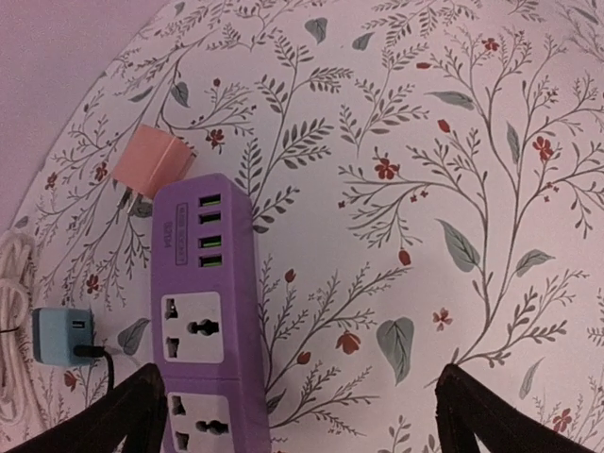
To put the plug at the power strip, which way in the frame must it move? Answer with up or down.
=> down
Does 3.4 in of forward motion overshoot the power strip, in terms of where the gripper's fingertips end up? Write 1 for yes and 0 for no.
=> 1
is the claw on the right of the power strip? Write 1 for yes and 0 for no.
=> 1
From the camera's perspective, does the plug sit right or left of the hand?
=> left
